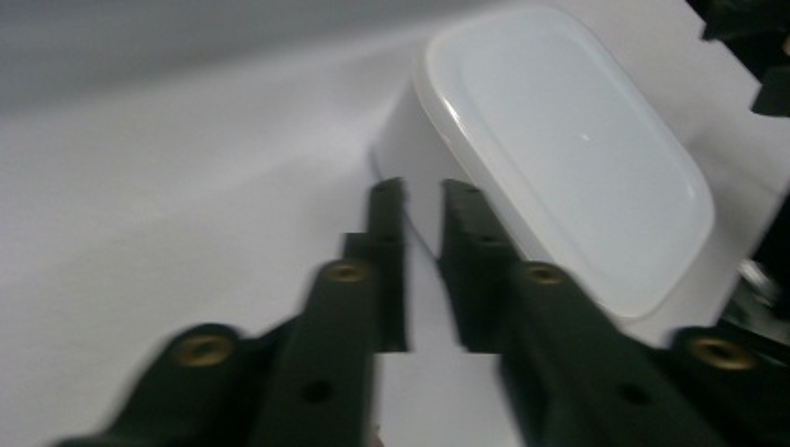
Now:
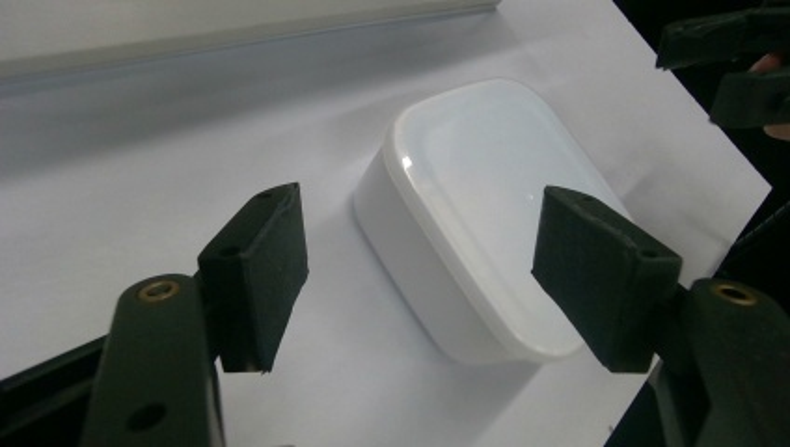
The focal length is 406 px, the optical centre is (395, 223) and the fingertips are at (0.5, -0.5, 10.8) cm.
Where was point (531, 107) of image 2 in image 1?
[577, 40]
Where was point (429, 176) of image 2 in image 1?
[473, 113]
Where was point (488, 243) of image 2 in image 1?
[543, 188]
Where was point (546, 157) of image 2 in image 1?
[597, 95]
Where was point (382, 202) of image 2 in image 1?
[415, 144]
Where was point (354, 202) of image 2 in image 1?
[376, 154]
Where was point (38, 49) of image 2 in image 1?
out of view
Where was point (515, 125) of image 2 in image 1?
[560, 60]
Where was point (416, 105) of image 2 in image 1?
[446, 33]
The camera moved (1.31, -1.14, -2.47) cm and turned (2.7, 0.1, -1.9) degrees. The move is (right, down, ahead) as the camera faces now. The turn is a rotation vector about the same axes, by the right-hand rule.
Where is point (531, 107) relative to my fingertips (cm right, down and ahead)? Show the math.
Match in image 1: (577, 40)
Lens distortion: small
Without the rotation = (577, 40) rotated by (-2.7, -0.1, 1.9) degrees = (578, 69)
Shift in x = 578 - 531 = 47 px
Pixels from centre = 578 - 395 = 183 px
Depth = (focal length × move right - pixels from centre × move ahead) / shift = (406 × 1.31 - 183 × (-2.47)) / 47 = (531.86 - (-452.01)) / 47 = 983.87 / 47 = 20.9 cm
Right of the camera ≈ 7.1 cm
Down from the camera ≈ -6.1 cm
From the fingertips = (right, down, depth) - fingertips = (7.1, -6.1, 20.9) - (0.5, -0.5, 10.8) = (6.6, -5.6, 10.1) cm
Is that point where the fingertips would close? no
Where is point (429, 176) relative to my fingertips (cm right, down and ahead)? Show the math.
Match in image 1: (473, 113)
Lens distortion: small
Without the rotation = (473, 113) rotated by (-2.7, -0.1, 1.9) degrees = (475, 136)
Shift in x = 475 - 429 = 46 px
Pixels from centre = 475 - 395 = 80 px
Depth = (focal length × move right - pixels from centre × move ahead) / shift = (406 × 1.31 - 80 × (-2.47)) / 46 = (531.86 - (-197.6)) / 46 = 729.46 / 46 = 15.9 cm
Right of the camera = (x - centre x) × depth / focal length = (429 - 395) × 15.9 / 406 = 1.3 cm
Down from the camera = (y - centre y) × depth / focal length = (176 - 223) × 15.9 / 406 = -1.8 cm
From the fingertips = (right, down, depth) - fingertips = (1.3, -1.8, 15.9) - (0.5, -0.5, 10.8) = (0.8, -1.3, 5.1) cm
Is that point where the fingertips would close? no
